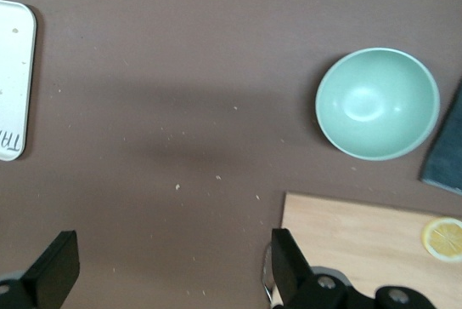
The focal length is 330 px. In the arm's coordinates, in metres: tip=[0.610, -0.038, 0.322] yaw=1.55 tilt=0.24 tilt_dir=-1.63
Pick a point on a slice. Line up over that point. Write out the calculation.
Slice: at (443, 234)
Spot straight below the gripper: (240, 131)
Offset right in the image ~ 0.263 m
Offset up in the image ~ -0.128 m
Image right, in the arm's axes = (cos(yaw), sin(yaw)) = (cos(1.55), sin(1.55)) = (0.021, 1.000)
Image up, in the arm's axes = (-sin(yaw), cos(yaw)) = (-1.000, 0.021)
Move = offset right * image right + offset up * image up = 0.263 * (0.021, 1.000) + (-0.128) * (-1.000, 0.021) = (0.134, 0.260) m
Target = tip + move = (0.610, -0.038) + (0.134, 0.260) = (0.744, 0.222) m
Length of the move = sqrt(0.134**2 + 0.260**2) = 0.292 m
Lined up before moving (within 0.02 m)? 0.292 >= 0.02, so no
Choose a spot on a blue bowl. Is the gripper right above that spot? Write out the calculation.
Blue bowl: at (377, 98)
Spot straight below the gripper: (240, 131)
Offset right in the image ~ 0.177 m
Offset up in the image ~ 0.049 m
Image right, in the arm's axes = (cos(yaw), sin(yaw)) = (cos(1.55), sin(1.55)) = (0.021, 1.000)
Image up, in the arm's axes = (-sin(yaw), cos(yaw)) = (-1.000, 0.021)
Move = offset right * image right + offset up * image up = 0.177 * (0.021, 1.000) + 0.049 * (-1.000, 0.021) = (-0.045, 0.178) m
Target = tip + move = (0.610, -0.038) + (-0.045, 0.178) = (0.565, 0.140) m
Length of the move = sqrt((-0.045)**2 + 0.178**2) = 0.184 m
Lined up (within 0.02 m)? 0.184 >= 0.02, so no
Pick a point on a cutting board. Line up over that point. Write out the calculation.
Cutting board: at (371, 243)
Spot straight below the gripper: (240, 131)
Offset right in the image ~ 0.179 m
Offset up in the image ~ -0.148 m
Image right, in the arm's axes = (cos(yaw), sin(yaw)) = (cos(1.55), sin(1.55)) = (0.021, 1.000)
Image up, in the arm's axes = (-sin(yaw), cos(yaw)) = (-1.000, 0.021)
Move = offset right * image right + offset up * image up = 0.179 * (0.021, 1.000) + (-0.148) * (-1.000, 0.021) = (0.152, 0.176) m
Target = tip + move = (0.610, -0.038) + (0.152, 0.176) = (0.762, 0.138) m
Length of the move = sqrt(0.152**2 + 0.176**2) = 0.233 m
Lined up before moving (within 0.02 m)? 0.233 >= 0.02, so no
